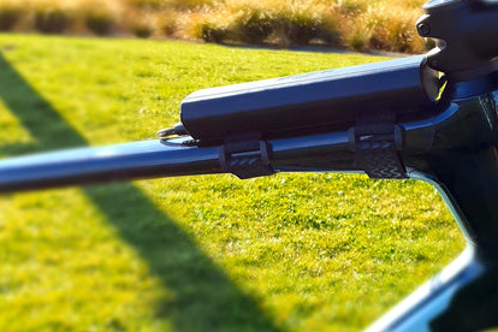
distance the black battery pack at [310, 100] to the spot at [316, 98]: 0.4 cm
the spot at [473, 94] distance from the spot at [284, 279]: 21.2 cm
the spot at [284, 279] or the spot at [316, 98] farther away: the spot at [284, 279]
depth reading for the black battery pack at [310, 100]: 69.3 cm
